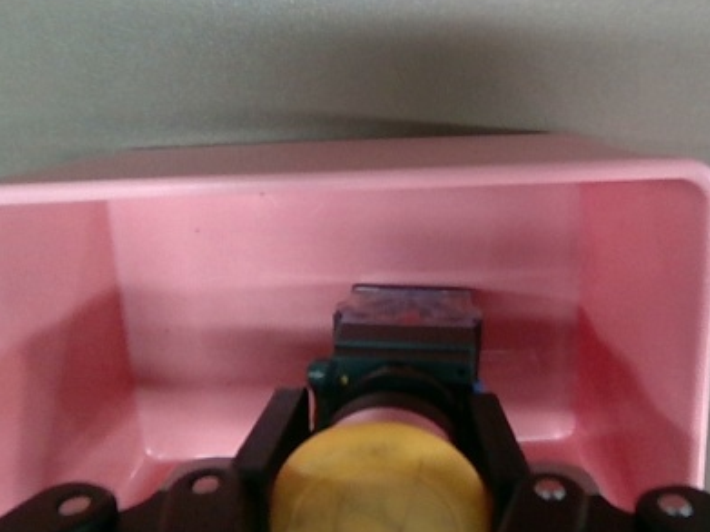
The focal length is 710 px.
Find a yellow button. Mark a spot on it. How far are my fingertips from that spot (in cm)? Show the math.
Where the fingertips would meet: pixel (392, 432), depth ≈ 16.4 cm
Yellow button: pixel (380, 518), depth ≈ 11.9 cm
Ahead = object depth − fingertip depth = 11.9 − 16.4 = -4.5 cm
Right of the fingertips ≈ 0.1 cm
Down from the fingertips ≈ -0.1 cm
Straight-line distance = √(ahead² + right² + down²) = √((-4.5)² + 0.1² + (-0.1)²) = 4.5 cm
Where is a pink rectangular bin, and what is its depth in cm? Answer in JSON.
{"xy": [104, 315], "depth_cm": 18.2}
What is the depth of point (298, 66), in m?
0.182
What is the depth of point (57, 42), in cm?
17.7
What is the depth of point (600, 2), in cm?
18.3
